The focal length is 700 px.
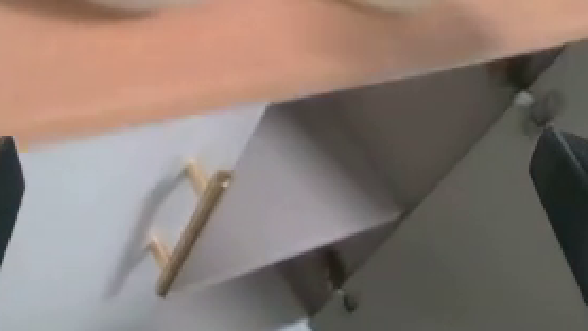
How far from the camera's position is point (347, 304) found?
1005 mm

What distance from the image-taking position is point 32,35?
0.270 m

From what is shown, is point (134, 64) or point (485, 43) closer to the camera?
point (134, 64)

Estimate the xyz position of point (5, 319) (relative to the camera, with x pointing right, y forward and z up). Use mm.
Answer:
(-189, 432, -100)

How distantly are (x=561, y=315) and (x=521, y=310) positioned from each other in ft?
0.156

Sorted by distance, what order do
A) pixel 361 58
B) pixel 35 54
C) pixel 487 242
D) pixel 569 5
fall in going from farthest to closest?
pixel 487 242, pixel 569 5, pixel 361 58, pixel 35 54

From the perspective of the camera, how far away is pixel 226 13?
0.334 m

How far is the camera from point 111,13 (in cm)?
29.9

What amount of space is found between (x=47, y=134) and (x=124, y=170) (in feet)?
0.331

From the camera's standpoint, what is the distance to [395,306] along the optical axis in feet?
3.084

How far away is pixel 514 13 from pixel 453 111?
334mm

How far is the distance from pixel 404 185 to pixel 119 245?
1.683 ft

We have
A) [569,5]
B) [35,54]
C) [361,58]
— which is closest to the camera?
[35,54]

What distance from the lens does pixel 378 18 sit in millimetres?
391

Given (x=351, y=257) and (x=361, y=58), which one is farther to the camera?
(x=351, y=257)

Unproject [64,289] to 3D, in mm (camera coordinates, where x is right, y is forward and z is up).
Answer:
(-154, 448, -83)

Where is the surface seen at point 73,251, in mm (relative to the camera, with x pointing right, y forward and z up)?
(-133, 404, -52)

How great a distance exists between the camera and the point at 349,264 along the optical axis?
0.980 meters

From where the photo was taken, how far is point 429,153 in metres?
0.841

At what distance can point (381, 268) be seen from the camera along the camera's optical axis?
3.076ft

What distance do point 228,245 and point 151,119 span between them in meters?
0.456

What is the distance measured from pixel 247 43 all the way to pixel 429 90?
1.710 feet
